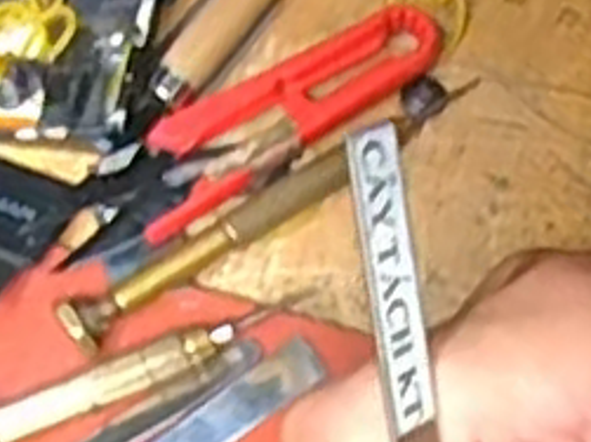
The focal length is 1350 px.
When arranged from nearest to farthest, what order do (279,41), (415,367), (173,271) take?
(415,367), (173,271), (279,41)

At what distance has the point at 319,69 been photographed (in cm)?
31.8

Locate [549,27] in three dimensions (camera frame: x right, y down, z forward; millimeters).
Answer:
(61, -47, 325)

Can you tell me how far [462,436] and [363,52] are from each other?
0.13 meters

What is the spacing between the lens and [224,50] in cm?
31.6

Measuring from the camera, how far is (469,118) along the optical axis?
31.9 centimetres

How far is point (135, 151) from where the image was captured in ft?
1.01

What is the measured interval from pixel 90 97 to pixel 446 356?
134 millimetres

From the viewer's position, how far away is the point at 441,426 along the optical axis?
8.45 inches

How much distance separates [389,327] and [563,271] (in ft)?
0.11

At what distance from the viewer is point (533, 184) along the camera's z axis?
0.31 meters

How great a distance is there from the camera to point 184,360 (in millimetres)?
291

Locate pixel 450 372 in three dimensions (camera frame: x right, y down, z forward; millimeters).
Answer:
(24, 24, 213)

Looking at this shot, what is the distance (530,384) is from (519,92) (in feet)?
0.41

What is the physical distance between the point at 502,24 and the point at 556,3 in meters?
0.01

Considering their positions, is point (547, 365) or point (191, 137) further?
point (191, 137)

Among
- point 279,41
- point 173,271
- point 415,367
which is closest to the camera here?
point 415,367

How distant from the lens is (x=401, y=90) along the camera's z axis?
12.62 inches

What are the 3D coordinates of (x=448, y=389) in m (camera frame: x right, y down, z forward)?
(0.024, 0.027, 0.213)

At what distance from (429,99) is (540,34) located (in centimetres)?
3.2

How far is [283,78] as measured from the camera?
31.4 centimetres

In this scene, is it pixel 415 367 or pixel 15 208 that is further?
pixel 15 208
